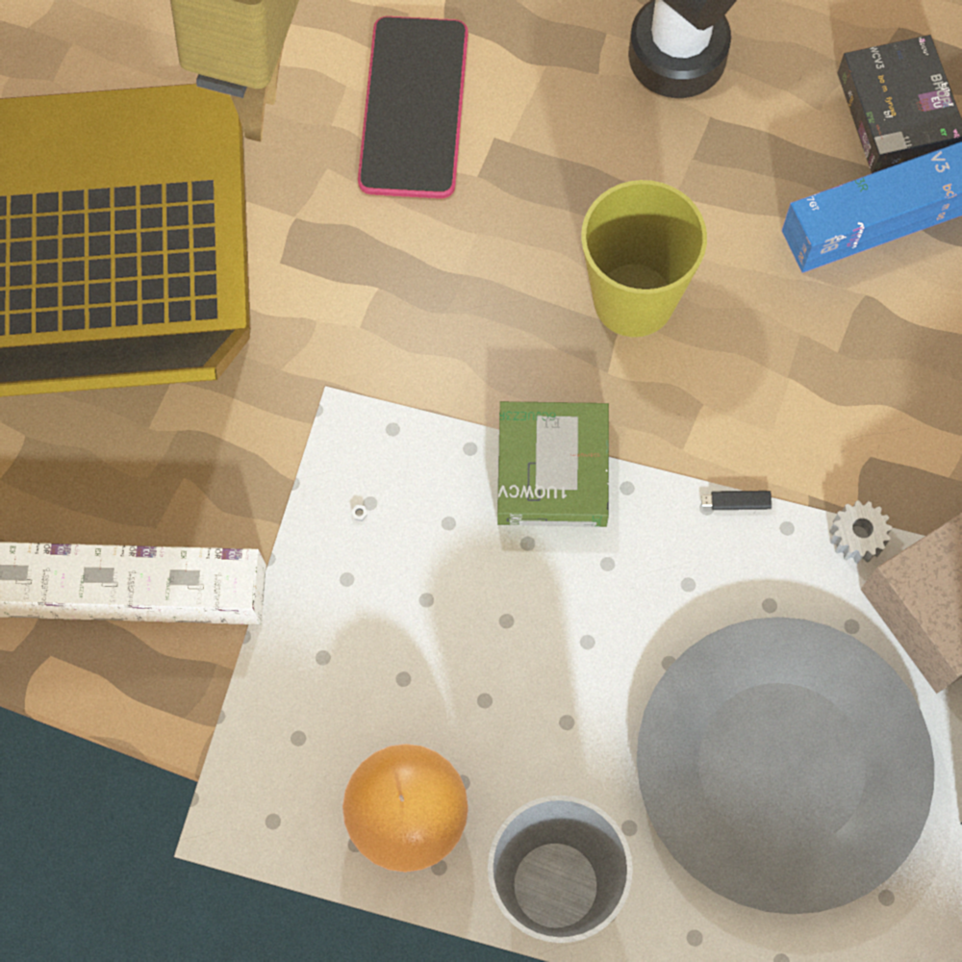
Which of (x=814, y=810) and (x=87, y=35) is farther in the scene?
(x=87, y=35)

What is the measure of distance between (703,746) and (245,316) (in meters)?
0.439

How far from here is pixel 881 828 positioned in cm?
110.3

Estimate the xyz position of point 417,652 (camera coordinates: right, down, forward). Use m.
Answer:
(-0.042, 0.116, 1.156)

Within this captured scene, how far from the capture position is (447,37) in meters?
1.298

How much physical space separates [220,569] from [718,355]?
0.382 m

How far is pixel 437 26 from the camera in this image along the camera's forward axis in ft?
4.269

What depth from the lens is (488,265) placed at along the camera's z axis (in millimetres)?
1247

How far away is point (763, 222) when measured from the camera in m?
1.254

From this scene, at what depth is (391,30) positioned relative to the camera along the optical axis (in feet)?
4.268

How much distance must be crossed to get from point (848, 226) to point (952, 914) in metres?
0.470

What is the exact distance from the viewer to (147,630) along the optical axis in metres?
1.165

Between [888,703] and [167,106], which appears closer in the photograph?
[888,703]

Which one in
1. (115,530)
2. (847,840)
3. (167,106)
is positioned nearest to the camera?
(847,840)

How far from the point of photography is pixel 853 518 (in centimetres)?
116.0

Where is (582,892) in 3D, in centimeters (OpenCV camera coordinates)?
(6.5, 26.4, 110.1)

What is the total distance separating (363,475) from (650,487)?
20.0 centimetres

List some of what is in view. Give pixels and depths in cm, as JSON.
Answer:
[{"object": "plug", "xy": [738, 500], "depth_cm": 117.9}, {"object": "gear", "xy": [865, 521], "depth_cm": 116.6}]
